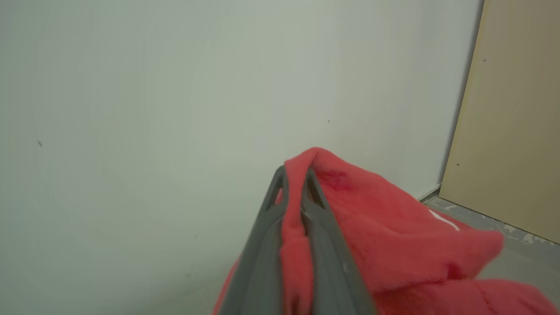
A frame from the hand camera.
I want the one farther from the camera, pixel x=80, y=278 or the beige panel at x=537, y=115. the beige panel at x=537, y=115
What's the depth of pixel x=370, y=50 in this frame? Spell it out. sixty-five centimetres
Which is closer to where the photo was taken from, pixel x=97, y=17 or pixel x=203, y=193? pixel x=97, y=17
